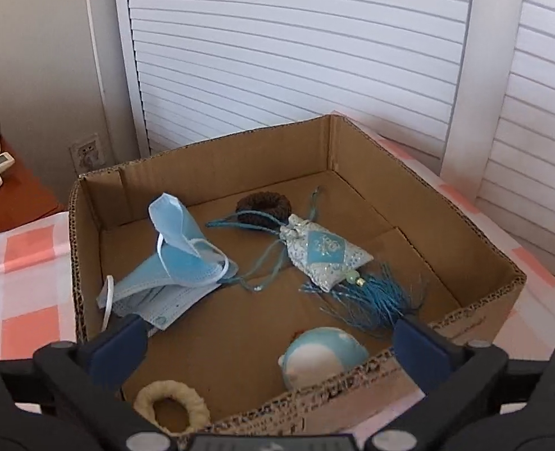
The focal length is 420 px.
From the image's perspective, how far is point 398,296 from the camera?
292 mm

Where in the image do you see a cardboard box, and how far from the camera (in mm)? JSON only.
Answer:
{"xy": [483, 313], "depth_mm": 212}

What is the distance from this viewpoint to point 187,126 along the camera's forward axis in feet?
2.79

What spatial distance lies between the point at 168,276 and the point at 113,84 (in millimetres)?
791

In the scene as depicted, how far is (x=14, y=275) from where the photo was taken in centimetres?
33.3

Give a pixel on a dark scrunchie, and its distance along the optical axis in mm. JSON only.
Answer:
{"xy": [262, 206], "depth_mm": 372}

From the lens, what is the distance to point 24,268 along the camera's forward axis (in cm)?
34.0

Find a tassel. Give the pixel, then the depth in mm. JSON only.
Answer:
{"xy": [379, 300], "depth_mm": 282}

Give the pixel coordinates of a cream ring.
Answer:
(172, 405)

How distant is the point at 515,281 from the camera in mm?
222

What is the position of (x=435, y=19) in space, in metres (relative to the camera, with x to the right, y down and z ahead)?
(0.178, -0.230, 0.403)

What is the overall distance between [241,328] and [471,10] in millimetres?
356

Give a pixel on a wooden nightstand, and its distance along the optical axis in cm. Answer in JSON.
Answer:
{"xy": [12, 192], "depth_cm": 53.5}

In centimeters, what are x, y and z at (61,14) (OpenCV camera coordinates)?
(-46.7, -45.8, 73.4)

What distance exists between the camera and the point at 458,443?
55 millimetres

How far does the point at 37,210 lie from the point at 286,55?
41.9cm

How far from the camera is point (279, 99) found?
63.6cm

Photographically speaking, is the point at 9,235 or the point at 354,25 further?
the point at 354,25

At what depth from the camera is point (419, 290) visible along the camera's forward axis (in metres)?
0.30

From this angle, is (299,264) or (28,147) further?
(28,147)

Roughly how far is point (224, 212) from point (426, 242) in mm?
181
